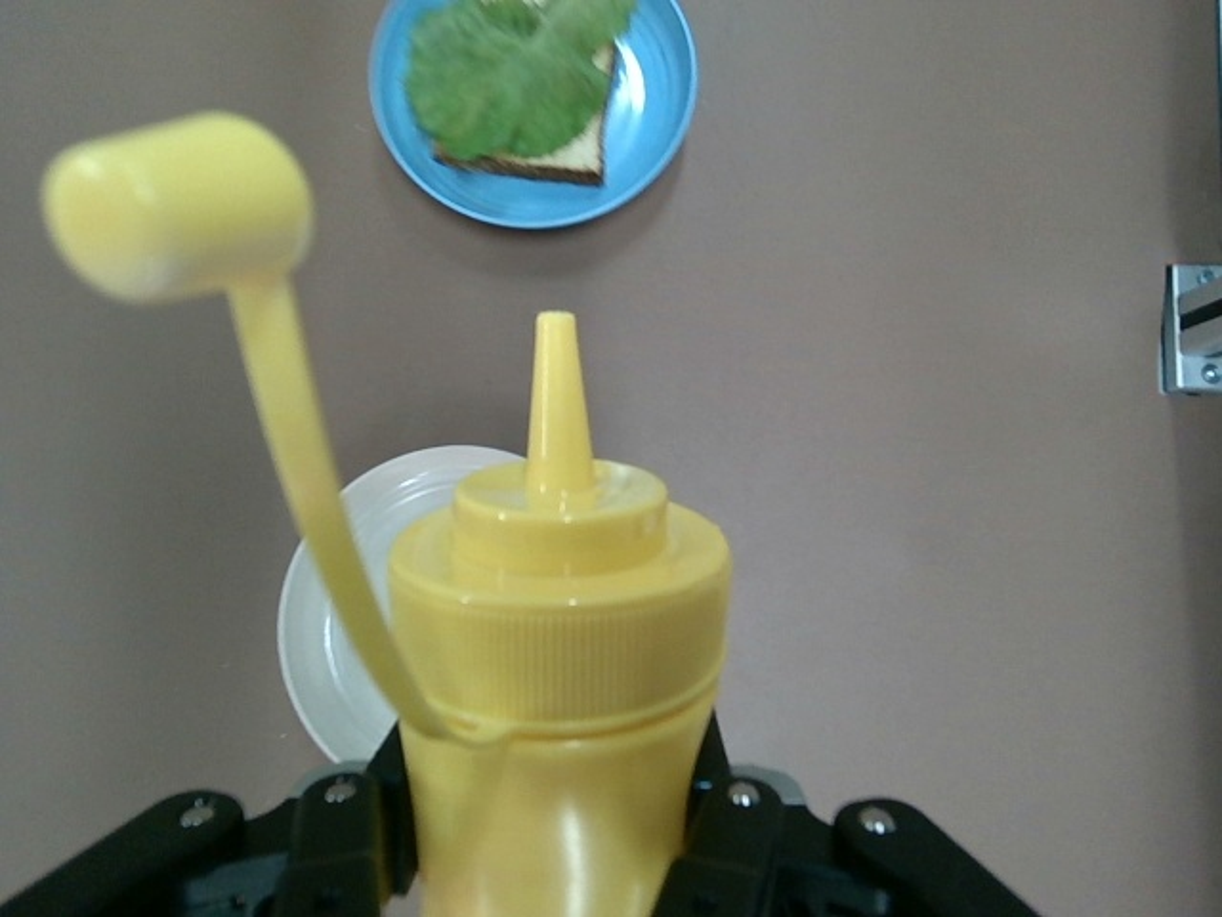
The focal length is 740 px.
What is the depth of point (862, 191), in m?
0.47
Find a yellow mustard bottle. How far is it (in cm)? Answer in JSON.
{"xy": [558, 600], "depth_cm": 9.7}
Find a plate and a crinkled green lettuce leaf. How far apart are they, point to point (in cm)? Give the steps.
Plate: at (652, 106), depth ≈ 46.3 cm
Crinkled green lettuce leaf: at (503, 77), depth ≈ 44.2 cm
Gap across the image ≈ 9.1 cm
Depth gap = 46.3 - 44.2 = 2.1 cm
Distance = sqrt(gap across the image^2 + depth gap^2) = sqrt(9.1^2 + 2.1^2) = 9.3 cm
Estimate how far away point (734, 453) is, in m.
0.45
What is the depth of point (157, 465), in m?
0.45
